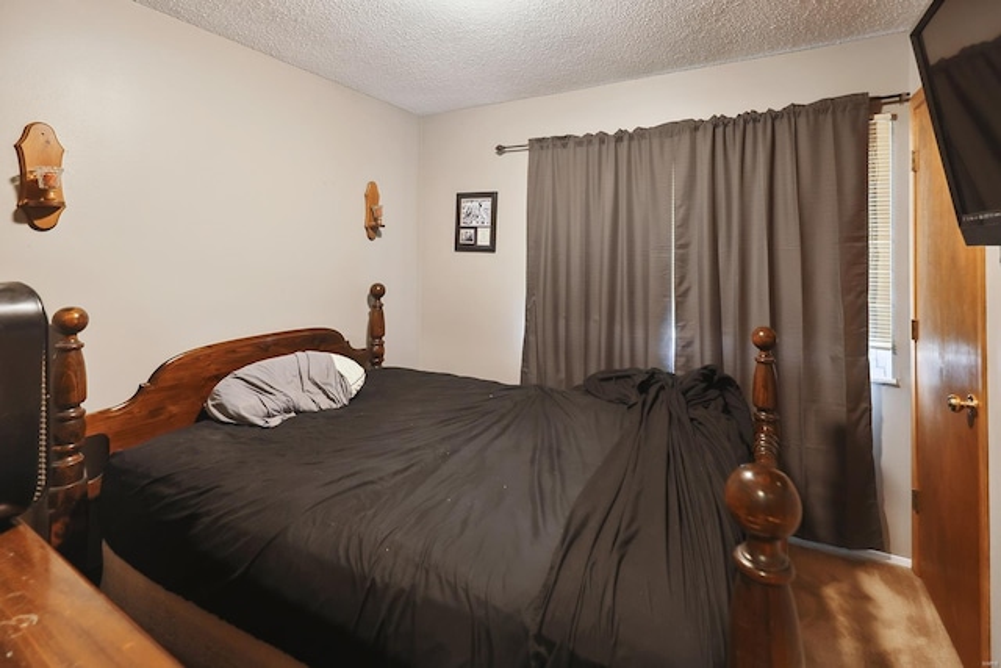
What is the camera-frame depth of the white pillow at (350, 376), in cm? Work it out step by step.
Opposite edges: (330, 353), (354, 396)
True span across the line of sight ≈ 26.9 cm
Apparent span = √((354 - 330)² + (396 - 353)²) = 49 px
Focal length ≈ 510 px
Depth = focal length · true span / apparent span = 510 · 26.9 / 49 = 280.0 cm
